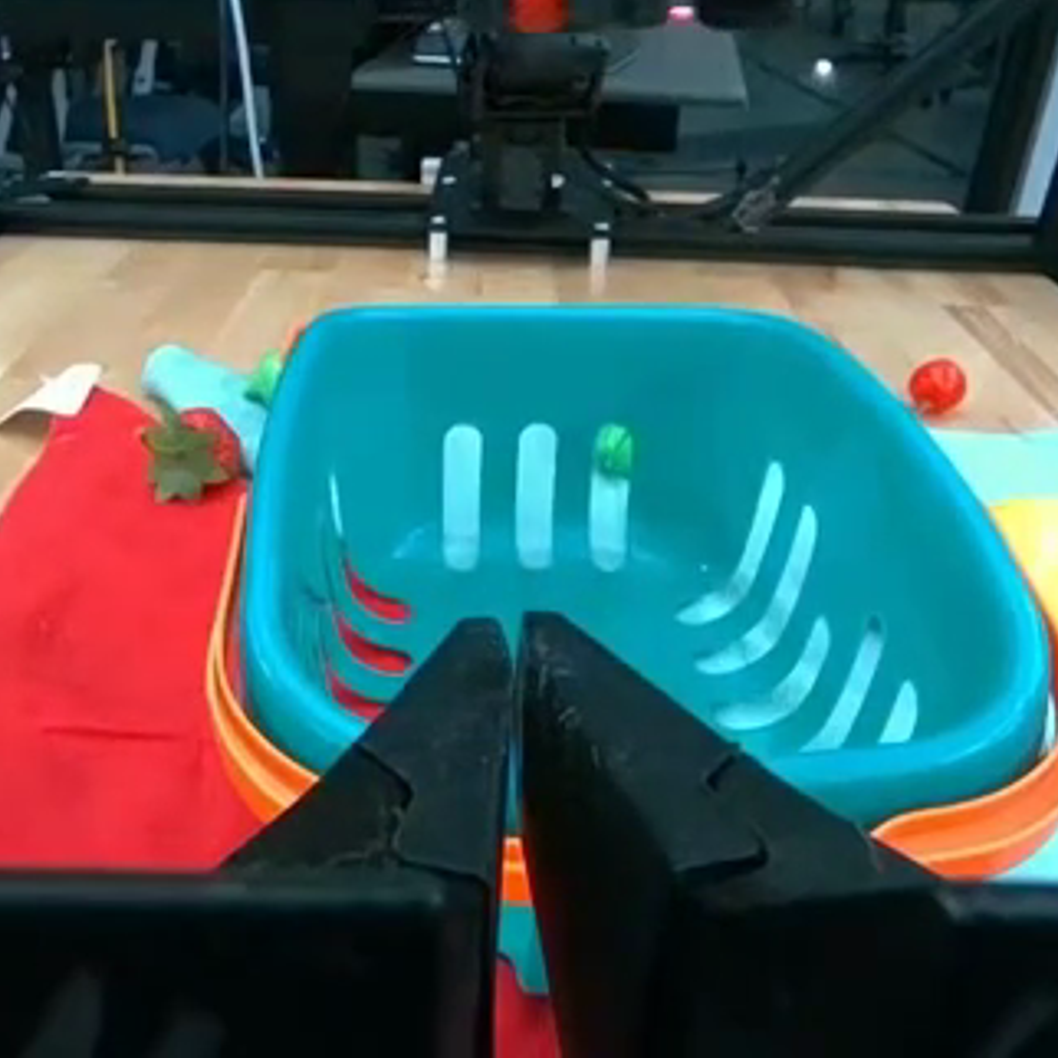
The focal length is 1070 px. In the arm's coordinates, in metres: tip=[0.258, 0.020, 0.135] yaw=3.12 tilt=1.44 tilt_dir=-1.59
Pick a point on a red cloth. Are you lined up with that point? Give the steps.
Red cloth: pixel (21, 757)
Where the gripper would land, going straight down: below the image
Offset right in the image ≈ -0.117 m
Offset up in the image ≈ 0.135 m
Image right, in the arm's axes = (cos(yaw), sin(yaw)) = (cos(3.12), sin(3.12)) = (-1.000, 0.022)
Image up, in the arm's axes = (-sin(yaw), cos(yaw)) = (-0.022, -1.000)
Move = offset right × image right + offset up × image up = -0.117 × (-1.000, 0.022) + 0.135 × (-0.022, -1.000) = (0.114, -0.138) m
Goal = tip + move = (0.258, 0.020) + (0.114, -0.138) = (0.372, -0.118) m
Length of the move = √(0.114² + (-0.138)²) = 0.179 m
Lined up (within 0.02 m)? 0.179 ≥ 0.02, so no
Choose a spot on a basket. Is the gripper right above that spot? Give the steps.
Basket: pixel (786, 566)
Where the gripper would land, going straight down: below the image
Offset right in the image ≈ 0.105 m
Offset up in the image ≈ 0.190 m
Image right, in the arm's axes = (cos(yaw), sin(yaw)) = (cos(3.12), sin(3.12)) = (-1.000, 0.022)
Image up, in the arm's axes = (-sin(yaw), cos(yaw)) = (-0.022, -1.000)
Move = offset right × image right + offset up × image up = 0.105 × (-1.000, 0.022) + 0.190 × (-0.022, -1.000) = (-0.109, -0.188) m
Goal = tip + move = (0.258, 0.020) + (-0.109, -0.188) = (0.149, -0.168) m
Length of the move = √((-0.109)² + (-0.188)²) = 0.217 m
Lined up (within 0.02 m)? 0.217 ≥ 0.02, so no
